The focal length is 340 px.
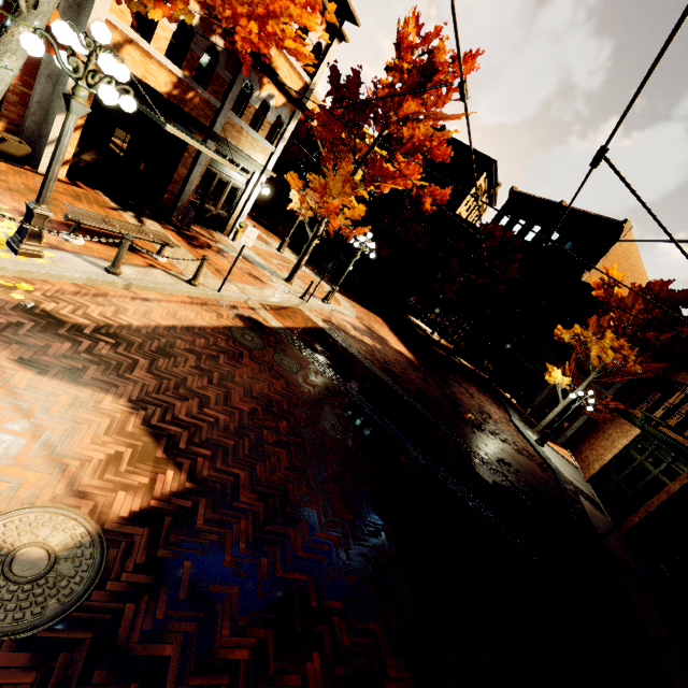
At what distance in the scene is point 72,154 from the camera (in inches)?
373

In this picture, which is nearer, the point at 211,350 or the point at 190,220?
the point at 211,350

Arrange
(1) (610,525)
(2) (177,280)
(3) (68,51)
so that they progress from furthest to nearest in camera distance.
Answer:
(1) (610,525) → (2) (177,280) → (3) (68,51)

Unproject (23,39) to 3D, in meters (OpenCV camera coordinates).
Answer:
(-4.03, -3.83, 4.32)

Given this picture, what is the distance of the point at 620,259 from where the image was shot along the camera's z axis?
85.3 feet

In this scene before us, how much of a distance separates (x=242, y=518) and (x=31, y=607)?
199 centimetres

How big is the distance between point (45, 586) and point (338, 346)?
982cm

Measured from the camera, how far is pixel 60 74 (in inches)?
334

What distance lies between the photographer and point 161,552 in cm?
339

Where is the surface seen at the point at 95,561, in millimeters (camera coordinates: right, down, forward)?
(-2176, 1903, 3008)

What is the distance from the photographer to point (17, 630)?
2.42 m

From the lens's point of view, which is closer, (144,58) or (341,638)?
(341,638)

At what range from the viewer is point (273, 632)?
11.1ft

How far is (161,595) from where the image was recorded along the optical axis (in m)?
3.10

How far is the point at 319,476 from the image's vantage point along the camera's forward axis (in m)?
5.74

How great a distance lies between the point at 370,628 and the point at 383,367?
965 cm

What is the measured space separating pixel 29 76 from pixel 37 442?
9843 millimetres

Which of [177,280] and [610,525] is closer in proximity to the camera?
[177,280]

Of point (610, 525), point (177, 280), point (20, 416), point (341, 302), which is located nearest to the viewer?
point (20, 416)

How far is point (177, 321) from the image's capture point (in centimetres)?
716

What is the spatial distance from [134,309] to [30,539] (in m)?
4.62

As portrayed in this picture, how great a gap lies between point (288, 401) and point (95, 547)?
13.9ft

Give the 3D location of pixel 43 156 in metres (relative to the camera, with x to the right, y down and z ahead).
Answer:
(-7.79, -4.87, 8.92)
